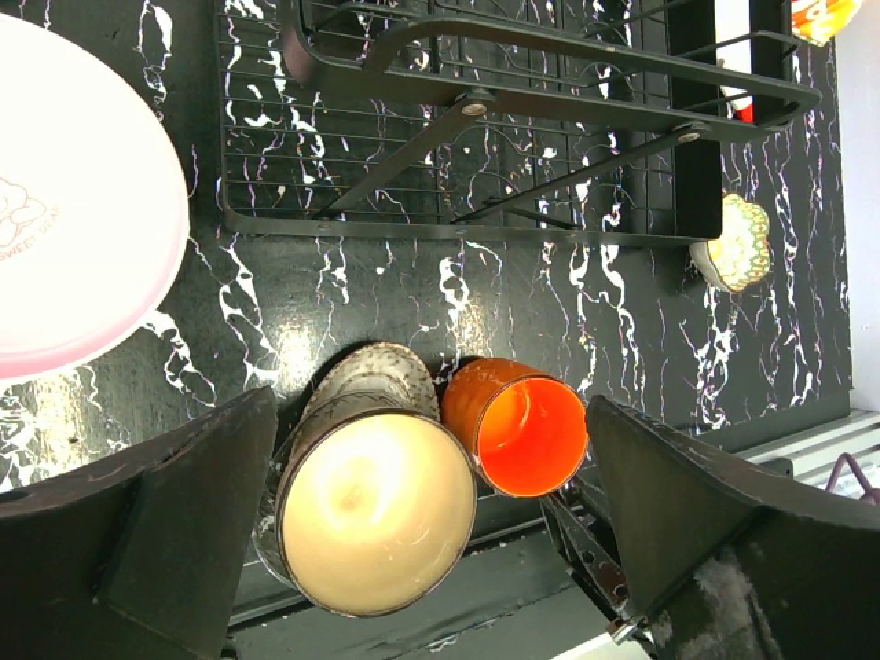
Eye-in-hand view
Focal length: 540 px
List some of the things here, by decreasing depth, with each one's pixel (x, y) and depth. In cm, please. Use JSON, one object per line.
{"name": "beige cup", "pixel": [369, 503], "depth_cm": 38.1}
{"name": "black dish rack", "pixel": [476, 120], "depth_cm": 17.5}

